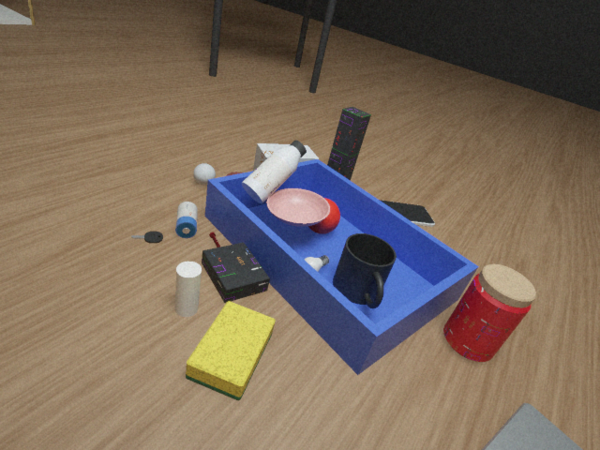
Compute the depth of the cylinder at column 187, row 289 in camera coordinates. I need it in inches.
~18.7 in

Hey, which is nearer the camera, the sponge at column 231, row 351 or the key at column 150, row 237?
the sponge

Distance of the box at column 348, row 141 from the lens? I need it in inches.
~31.4 in

How much extra depth does point column 152, row 163 have over point column 402, row 251? I need it in inches.
~4.5 in

